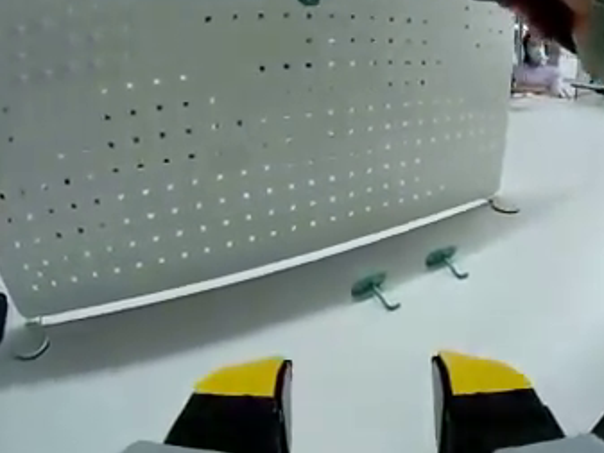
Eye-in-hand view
How far from the camera would you say the table @ column 101, row 405 is? In mm, please.
=> 270
In three-dimensional space, how far apart are the table @ column 101, row 405 and the point at column 208, row 90? In mm, please.
=> 301
Depth reading at the point at column 242, row 206? In mm, please.
=> 397
Depth to the point at column 533, row 156, please. In mm, please.
=> 771
Could you estimate how far the point at column 208, row 90 is from the camera? In mm, please.
=> 332
Looking at this photo, what's the depth of the point at column 88, row 52? In mm, please.
=> 270
How far is the point at column 583, row 369 from where the picture was taken? In mm, please.
=> 255
For this image, determine the depth of the point at column 327, row 444. In mm, please.
=> 244
